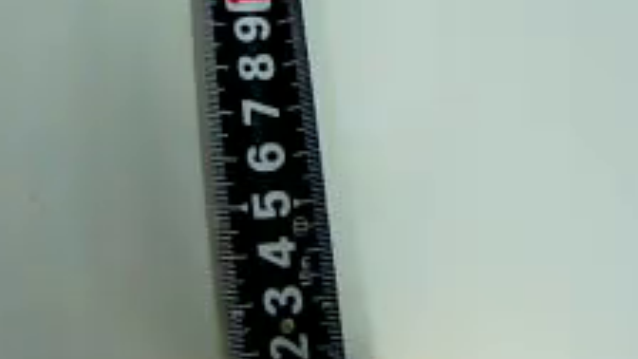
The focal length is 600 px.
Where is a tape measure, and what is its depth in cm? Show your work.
Location: (269, 198)
Edge pixels: (204, 68), (305, 56)
Size in the image = √((305 − 204)² + (68 − 56)²) = 102 px
Actual size ≈ 2.2 cm
Depth = focal length × actual size / size in the image = 600 × 2.2 / 102 = 12.9 cm
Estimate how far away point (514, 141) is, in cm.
13.7
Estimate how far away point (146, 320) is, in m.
0.13
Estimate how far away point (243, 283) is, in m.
0.12
